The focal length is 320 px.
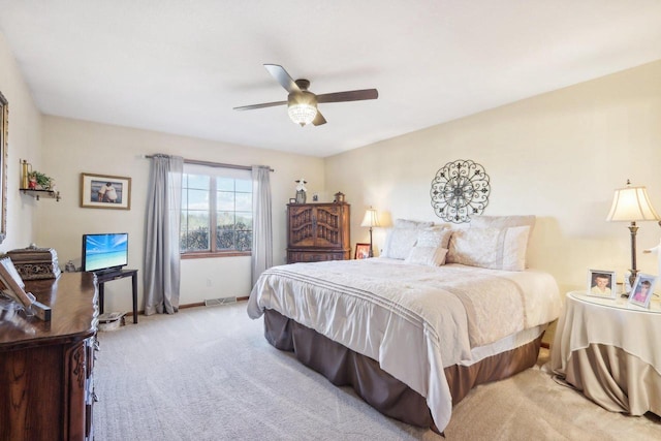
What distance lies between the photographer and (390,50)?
95.0 inches

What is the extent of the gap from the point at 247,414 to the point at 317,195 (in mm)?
4149

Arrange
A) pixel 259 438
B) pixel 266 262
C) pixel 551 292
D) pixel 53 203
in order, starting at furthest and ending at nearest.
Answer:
pixel 266 262, pixel 53 203, pixel 551 292, pixel 259 438

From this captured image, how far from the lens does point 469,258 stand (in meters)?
3.34

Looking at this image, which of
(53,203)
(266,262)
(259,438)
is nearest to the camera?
(259,438)

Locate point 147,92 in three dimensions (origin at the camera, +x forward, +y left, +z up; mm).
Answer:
(3176, 1837, 1283)

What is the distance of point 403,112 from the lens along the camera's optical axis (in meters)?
3.75

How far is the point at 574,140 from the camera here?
9.93 feet

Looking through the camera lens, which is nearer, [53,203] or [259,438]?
[259,438]

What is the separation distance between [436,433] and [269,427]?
3.31ft

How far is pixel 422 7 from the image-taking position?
194 cm

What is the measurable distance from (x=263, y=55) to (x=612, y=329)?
3169 millimetres

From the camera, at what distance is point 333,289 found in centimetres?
249

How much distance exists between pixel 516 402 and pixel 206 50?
3.40 m

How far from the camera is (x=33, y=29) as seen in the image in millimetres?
2154

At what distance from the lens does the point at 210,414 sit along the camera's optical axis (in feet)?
6.85

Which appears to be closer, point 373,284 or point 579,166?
point 373,284

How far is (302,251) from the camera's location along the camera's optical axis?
5371mm

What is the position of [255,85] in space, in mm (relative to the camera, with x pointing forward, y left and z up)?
(2998, 708, 1280)

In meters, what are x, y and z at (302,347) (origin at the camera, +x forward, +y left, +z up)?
(2.84, 0.25, -1.14)

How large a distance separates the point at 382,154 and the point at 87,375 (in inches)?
177

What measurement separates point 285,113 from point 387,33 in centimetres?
183

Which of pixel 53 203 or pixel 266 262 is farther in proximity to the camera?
pixel 266 262
